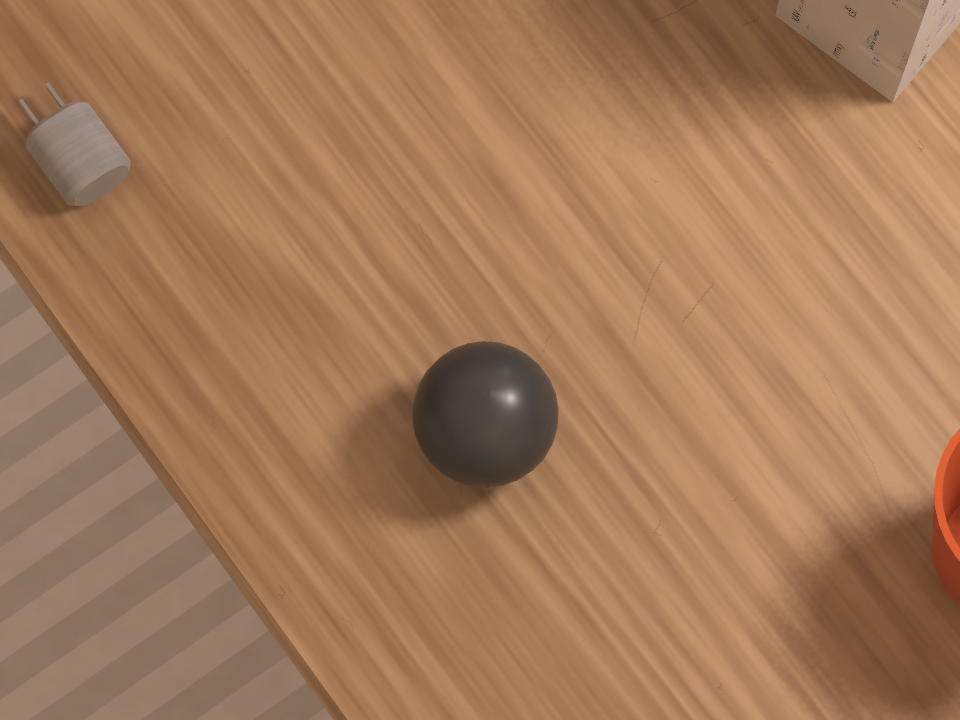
For the log: distance between the charger at [76, 151] and the point at [508, 197]? Say it as you would aloud. eighteen centimetres
For the log: distance between the ball at [485, 414] and the point at [97, 412]? Say it as you would aloud. one hundred two centimetres
For the log: distance between the point at [510, 459] and the point at [735, 476]? Say it as you would aloud. ten centimetres
For the log: distance between the point at [443, 391] and the point at [575, 142]? Say it as you would aloud. fourteen centimetres
